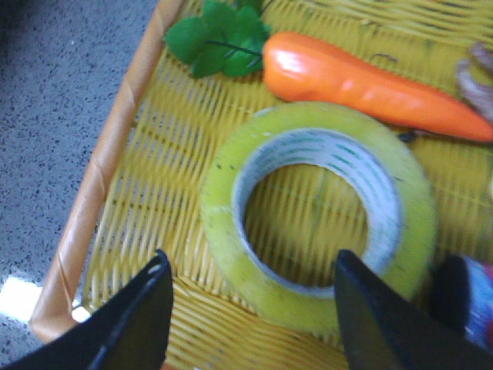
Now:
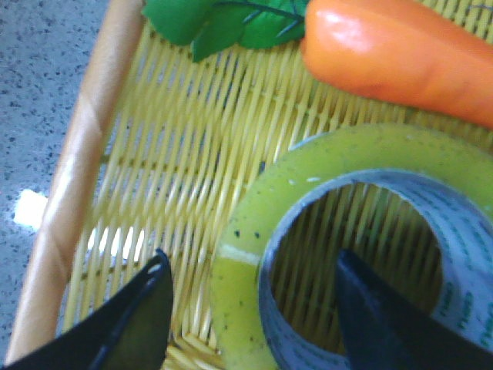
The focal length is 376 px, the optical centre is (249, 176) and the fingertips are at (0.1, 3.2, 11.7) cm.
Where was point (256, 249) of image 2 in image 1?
[231, 177]
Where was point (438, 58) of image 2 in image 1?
[346, 73]
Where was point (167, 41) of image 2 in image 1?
[176, 60]
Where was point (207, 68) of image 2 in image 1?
[201, 87]
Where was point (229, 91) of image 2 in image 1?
[216, 104]
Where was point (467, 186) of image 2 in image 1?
[362, 137]
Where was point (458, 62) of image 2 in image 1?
[359, 75]
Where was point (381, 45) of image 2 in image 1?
[311, 65]
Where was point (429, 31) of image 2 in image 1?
[340, 58]
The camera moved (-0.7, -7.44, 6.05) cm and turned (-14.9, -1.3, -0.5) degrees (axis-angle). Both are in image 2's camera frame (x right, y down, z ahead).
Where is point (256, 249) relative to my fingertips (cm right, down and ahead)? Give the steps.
Match in image 1: (231, 177)
Lens distortion: small
Corrected for the turn = (231, 177) rotated by (14.9, 1.3, 0.5) degrees = (240, 77)
Parallax in y = 77 - 249 = -172 px
Pixels from centre = 77 - 176 = -99 px
Depth = (focal length * move down - pixels from centre * move ahead) / parallax = (376 * (-7.44) - (-99) * 6.05) / (-172) = (-2797.44 - (-598.95)) / (-172) = -2198.49 / (-172) = 12.8 cm
Right of the camera = (x - centre x) * depth / focal length = (256 - 249) * 12.8 / 376 = 0.2 cm
Down from the camera = (y - centre y) * depth / focal length = (249 - 176) * 12.8 / 376 = 2.5 cm
Offset = (right, down, depth) - fingertips = (0.2, 2.5, 12.8) - (0.1, 3.2, 11.7) = (0.1, -0.7, 1.1) cm
Between the fingers? maybe
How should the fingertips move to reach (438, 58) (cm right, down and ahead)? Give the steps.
Match in image 1: (346, 73)
Lens distortion: small
Corrected for the turn = (346, 73) rotated by (14.9, 1.3, 0.5) degrees = (369, -43)
Parallax in y = -43 - 58 = -101 px
Pixels from centre = -43 - 176 = -219 px
Depth = (focal length * move down - pixels from centre * move ahead) / parallax = (376 * (-7.44) - (-219) * 6.05) / (-101) = (-2797.44 - (-1324.95)) / (-101) = -1472.49 / (-101) = 14.6 cm
Right of the camera = (x - centre x) * depth / focal length = (438 - 249) * 14.6 / 376 = 7.3 cm
Down from the camera = (y - centre y) * depth / focal length = (58 - 176) * 14.6 / 376 = -4.6 cm
Offset = (right, down, depth) - fingertips = (7.3, -4.6, 14.6) - (0.1, 3.2, 11.7) = (7.2, -7.8, 2.9) cm
Between the fingers? no
